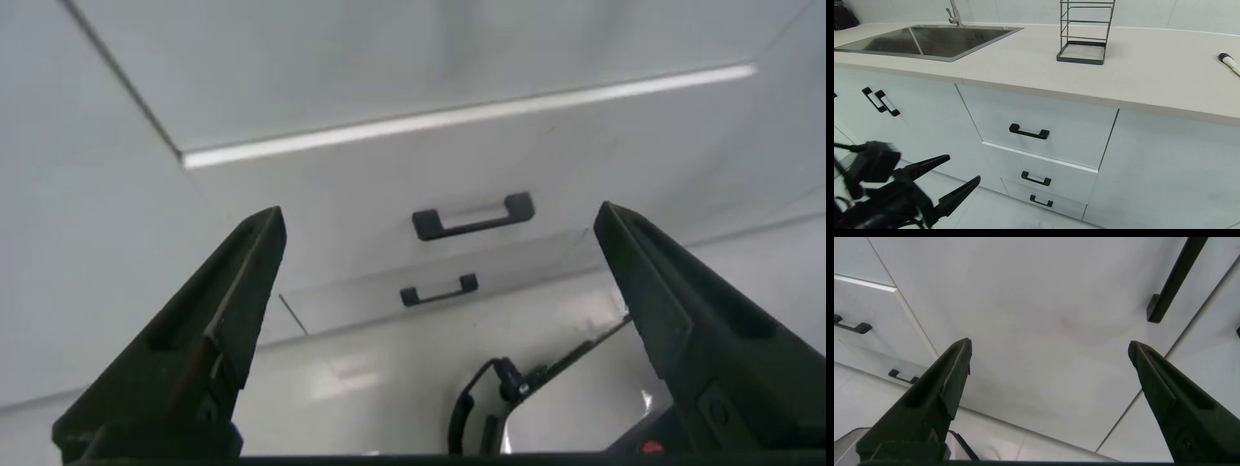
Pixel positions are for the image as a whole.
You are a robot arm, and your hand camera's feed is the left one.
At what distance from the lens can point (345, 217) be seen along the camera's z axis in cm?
34.3

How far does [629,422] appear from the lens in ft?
1.595

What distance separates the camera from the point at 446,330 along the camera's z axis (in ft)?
2.496

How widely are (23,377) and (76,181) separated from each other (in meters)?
0.408

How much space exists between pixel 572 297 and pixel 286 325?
1.655 ft

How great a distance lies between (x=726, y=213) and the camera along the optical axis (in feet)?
2.036

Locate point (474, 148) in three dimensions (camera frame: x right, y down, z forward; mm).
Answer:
(47, -65, 309)

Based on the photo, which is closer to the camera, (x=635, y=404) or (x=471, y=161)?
(x=471, y=161)

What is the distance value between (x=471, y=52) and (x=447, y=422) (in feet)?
1.974

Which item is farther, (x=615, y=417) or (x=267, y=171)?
(x=615, y=417)

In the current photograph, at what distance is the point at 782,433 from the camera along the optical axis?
0.065 meters

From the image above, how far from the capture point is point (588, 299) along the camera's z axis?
764 mm

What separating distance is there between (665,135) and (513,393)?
1.077ft

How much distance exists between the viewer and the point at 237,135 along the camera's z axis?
246 mm

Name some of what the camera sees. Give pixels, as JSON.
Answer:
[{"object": "bottom drawer handle", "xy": [438, 289]}]

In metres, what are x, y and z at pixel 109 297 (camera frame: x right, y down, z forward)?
(-0.261, 0.052, 0.365)

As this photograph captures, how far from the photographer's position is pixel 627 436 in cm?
47.8

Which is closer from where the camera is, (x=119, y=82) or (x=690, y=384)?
(x=690, y=384)
